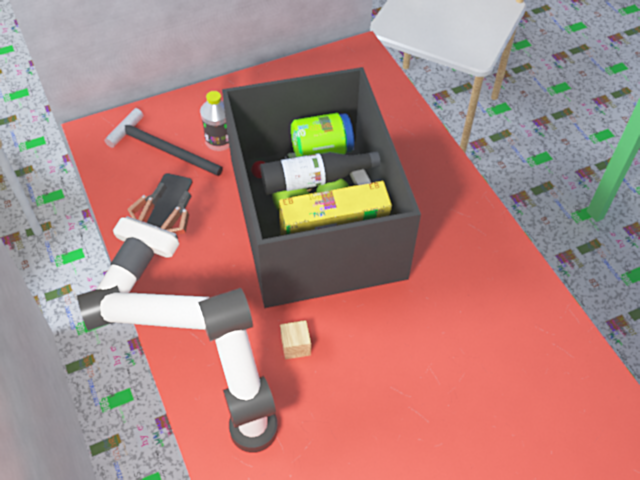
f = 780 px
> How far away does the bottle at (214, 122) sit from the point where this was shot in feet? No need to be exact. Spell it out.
six feet
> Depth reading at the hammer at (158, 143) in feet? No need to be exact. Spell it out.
six feet
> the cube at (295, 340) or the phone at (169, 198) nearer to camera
the cube
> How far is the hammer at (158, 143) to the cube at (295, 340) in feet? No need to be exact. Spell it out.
two feet
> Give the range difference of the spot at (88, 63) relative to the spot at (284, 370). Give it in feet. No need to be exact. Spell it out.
one foot
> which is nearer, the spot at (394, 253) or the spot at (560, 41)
the spot at (394, 253)
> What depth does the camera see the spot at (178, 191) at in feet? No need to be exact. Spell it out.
six feet
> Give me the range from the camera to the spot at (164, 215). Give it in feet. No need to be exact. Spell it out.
five feet
